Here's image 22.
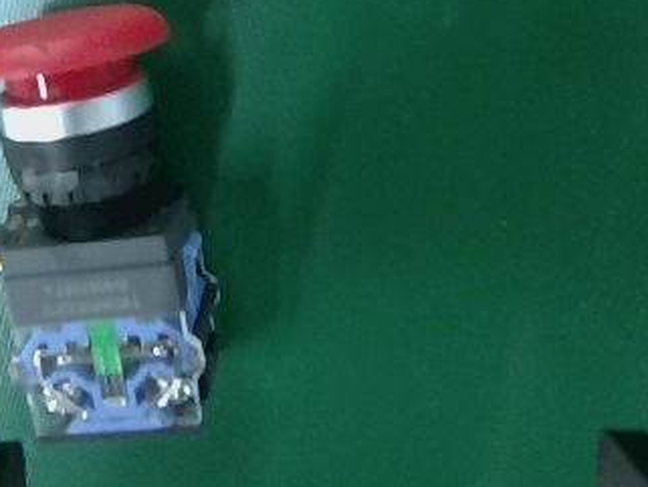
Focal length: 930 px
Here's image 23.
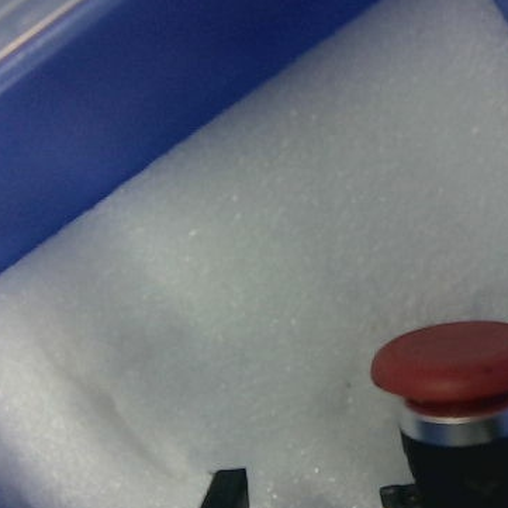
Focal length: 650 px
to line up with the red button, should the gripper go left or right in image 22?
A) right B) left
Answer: B
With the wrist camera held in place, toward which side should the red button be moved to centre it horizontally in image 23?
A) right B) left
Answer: B
